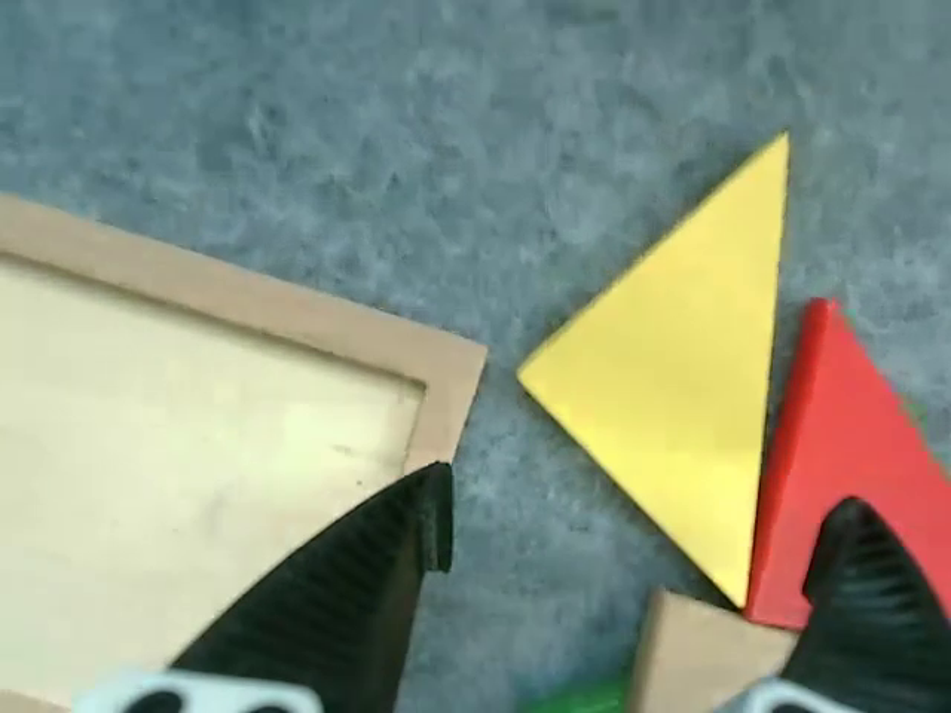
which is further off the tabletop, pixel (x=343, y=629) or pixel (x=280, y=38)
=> pixel (x=343, y=629)
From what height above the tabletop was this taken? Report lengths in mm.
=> 140
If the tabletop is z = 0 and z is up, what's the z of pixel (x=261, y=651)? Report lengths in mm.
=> 67
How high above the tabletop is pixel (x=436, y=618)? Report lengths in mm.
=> 0
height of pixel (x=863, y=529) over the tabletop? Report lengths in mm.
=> 43
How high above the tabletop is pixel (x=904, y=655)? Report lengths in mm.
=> 66
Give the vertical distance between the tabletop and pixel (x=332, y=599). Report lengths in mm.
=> 58
